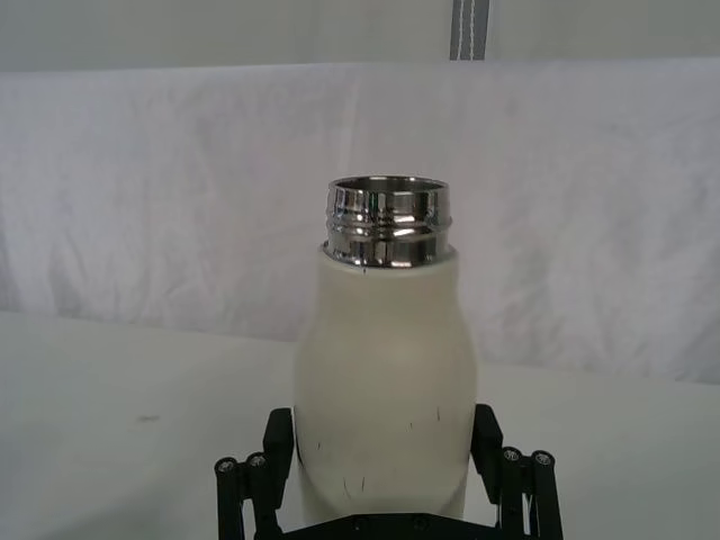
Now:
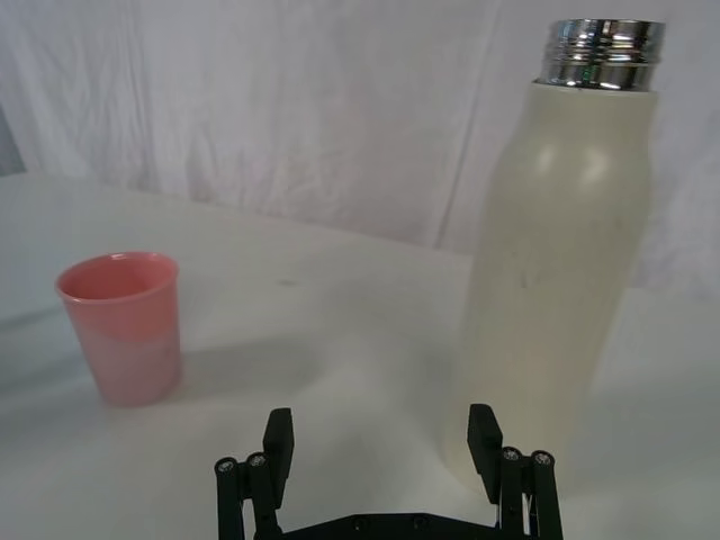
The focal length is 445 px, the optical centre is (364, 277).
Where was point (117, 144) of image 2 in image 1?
out of view
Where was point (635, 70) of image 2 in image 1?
[423, 243]
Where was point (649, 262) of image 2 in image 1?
[538, 333]
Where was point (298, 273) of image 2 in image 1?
[168, 402]
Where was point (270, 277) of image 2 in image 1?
[132, 413]
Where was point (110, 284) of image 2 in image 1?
out of view
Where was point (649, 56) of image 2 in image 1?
[437, 221]
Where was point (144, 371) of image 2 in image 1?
out of view
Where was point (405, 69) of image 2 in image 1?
[274, 164]
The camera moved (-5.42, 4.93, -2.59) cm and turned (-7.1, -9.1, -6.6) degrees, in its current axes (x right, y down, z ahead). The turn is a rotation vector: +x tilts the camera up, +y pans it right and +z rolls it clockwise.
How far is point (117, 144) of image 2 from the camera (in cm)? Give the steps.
Same point in image 1: out of view, so can't triangulate
Depth ≈ 76.1 cm
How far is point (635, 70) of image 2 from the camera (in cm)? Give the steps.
Same point in image 1: (423, 243)
Lens distortion: small
Corrected for the turn = (423, 243) rotated by (7.1, 9.1, 6.6) degrees = (506, 196)
Parallax in x = 506 - 635 = -129 px
Pixels from centre = 506 - 364 = 142 px
Depth = (focal length · move right - pixels from centre · move ahead) / parallax = (445 · (-5.42) - 142 · (-2.59)) / (-129) = (-2411.9 - (-367.78)) / (-129) = -2044.12 / (-129) = 15.8 cm
